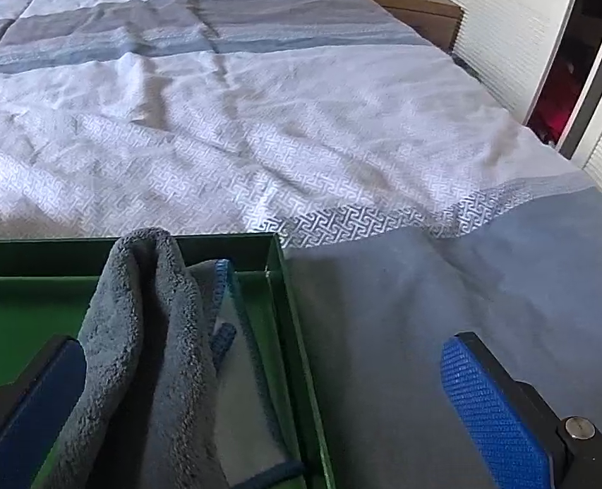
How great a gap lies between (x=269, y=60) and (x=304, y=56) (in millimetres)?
46

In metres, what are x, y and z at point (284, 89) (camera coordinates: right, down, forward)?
(-0.016, -0.156, 0.425)

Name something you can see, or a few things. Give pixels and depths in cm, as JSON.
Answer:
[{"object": "small nightstand", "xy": [411, 5], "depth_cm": 118.7}, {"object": "paler cloth", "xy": [243, 421], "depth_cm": 19.3}, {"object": "grey towel", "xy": [151, 385], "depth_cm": 15.0}]

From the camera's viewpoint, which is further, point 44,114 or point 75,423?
point 44,114

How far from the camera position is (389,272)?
28.0cm

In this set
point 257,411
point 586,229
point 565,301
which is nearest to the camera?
point 257,411

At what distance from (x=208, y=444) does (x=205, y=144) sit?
0.831ft

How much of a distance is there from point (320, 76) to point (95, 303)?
367 millimetres

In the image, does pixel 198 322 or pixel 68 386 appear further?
pixel 198 322

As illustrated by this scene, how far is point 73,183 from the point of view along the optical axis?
0.945 ft

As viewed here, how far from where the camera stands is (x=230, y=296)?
22.9cm

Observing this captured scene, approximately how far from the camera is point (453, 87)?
489mm

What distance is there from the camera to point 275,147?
35.4 cm

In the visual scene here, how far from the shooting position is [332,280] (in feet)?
0.868

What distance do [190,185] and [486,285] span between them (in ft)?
0.728

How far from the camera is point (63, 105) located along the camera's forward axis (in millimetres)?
362

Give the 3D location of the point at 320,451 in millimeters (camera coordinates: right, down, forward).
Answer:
(9, 87, 169)

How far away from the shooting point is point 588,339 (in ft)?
0.857
